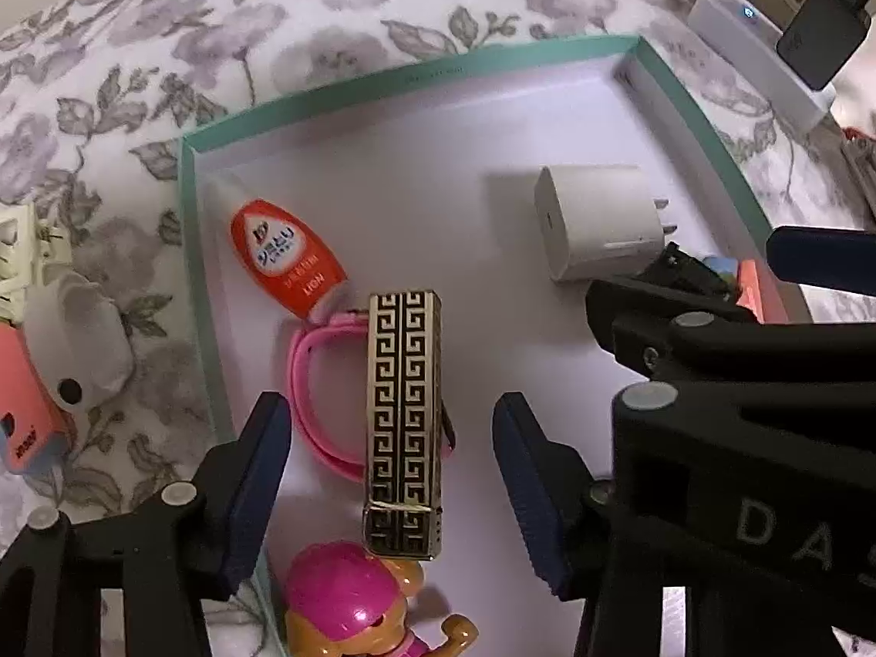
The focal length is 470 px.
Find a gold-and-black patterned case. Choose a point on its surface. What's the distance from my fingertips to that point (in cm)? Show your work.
Where the fingertips would meet: pixel (387, 405), depth ≈ 13.1 cm
Gold-and-black patterned case: pixel (405, 321), depth ≈ 13.9 cm
Forward = object depth − fingertip depth = 13.9 − 13.1 = 0.8 cm
Right of the fingertips ≈ 0.5 cm
Down from the fingertips ≈ -2.3 cm
Distance = √(forward² + right² + down²) = √(0.8² + 0.5² + (-2.3)²) = 2.5 cm
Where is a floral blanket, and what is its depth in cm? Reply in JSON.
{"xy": [71, 112], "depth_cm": 23.3}
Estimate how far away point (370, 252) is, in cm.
18.6
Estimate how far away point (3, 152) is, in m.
0.229
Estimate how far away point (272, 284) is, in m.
0.167
